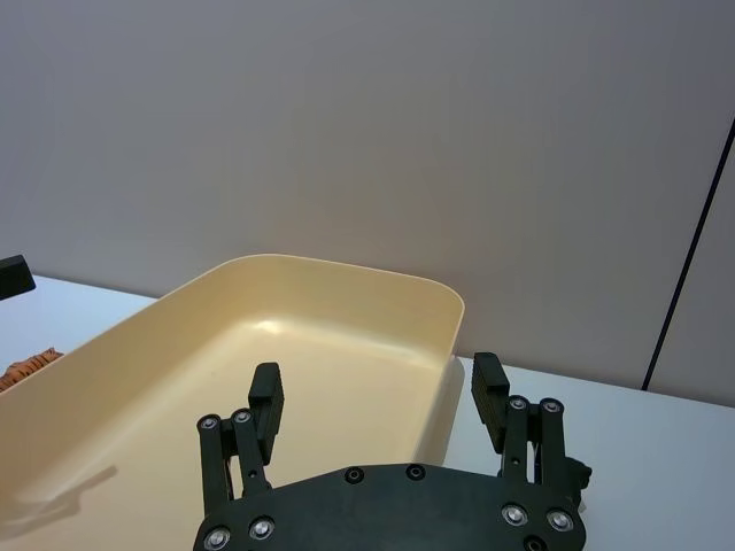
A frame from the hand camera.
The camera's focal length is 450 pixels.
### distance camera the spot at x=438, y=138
Approx. 37 cm

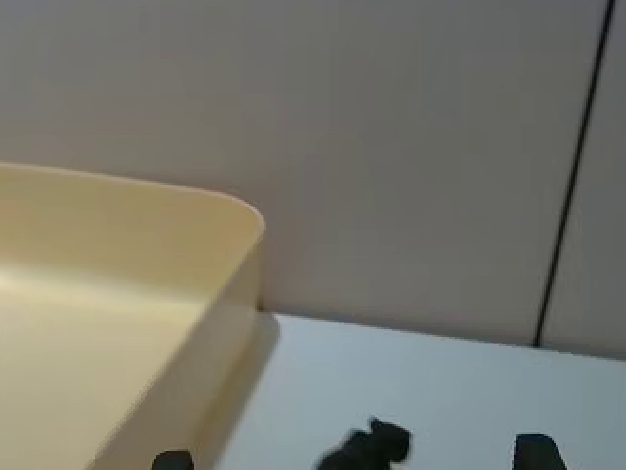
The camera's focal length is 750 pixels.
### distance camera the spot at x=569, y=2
Approx. 38 cm

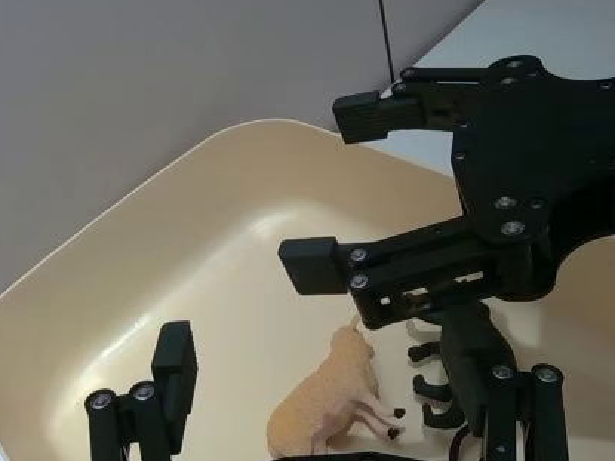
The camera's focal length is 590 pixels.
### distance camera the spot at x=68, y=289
Approx. 34 cm

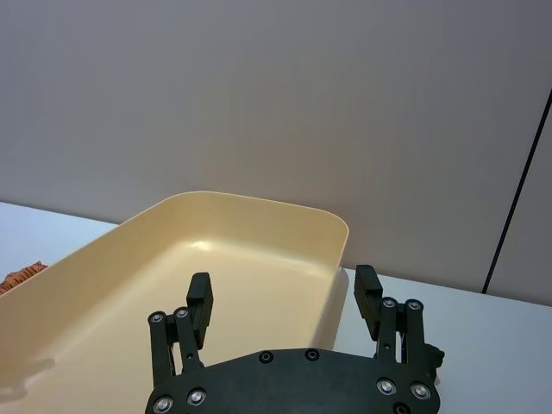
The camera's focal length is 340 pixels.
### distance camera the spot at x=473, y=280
Approx. 40 cm

